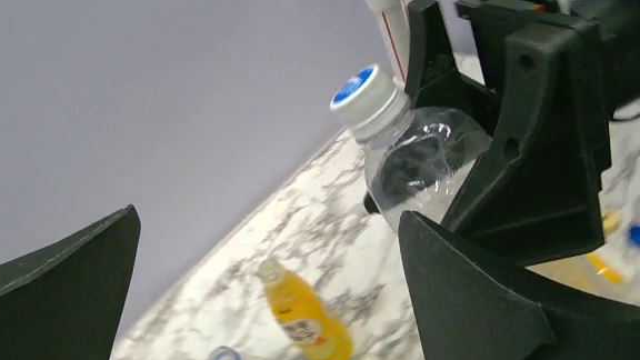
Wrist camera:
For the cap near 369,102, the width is 30 mm.
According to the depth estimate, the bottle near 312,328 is 538 mm from the camera.
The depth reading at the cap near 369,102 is 200 mm.
